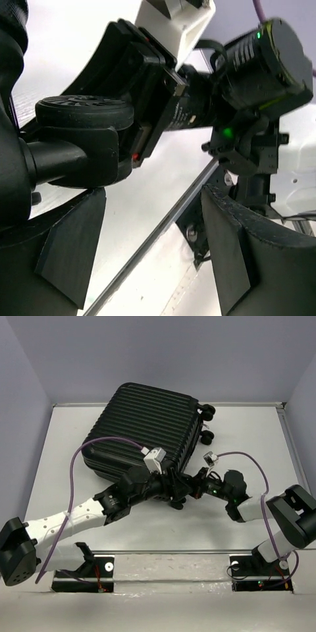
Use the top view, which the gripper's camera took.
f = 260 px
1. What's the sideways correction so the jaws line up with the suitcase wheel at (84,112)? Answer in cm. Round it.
Roughly 3 centimeters to the left for the suitcase wheel at (84,112).
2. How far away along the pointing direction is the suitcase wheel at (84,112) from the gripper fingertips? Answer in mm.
12 millimeters more.
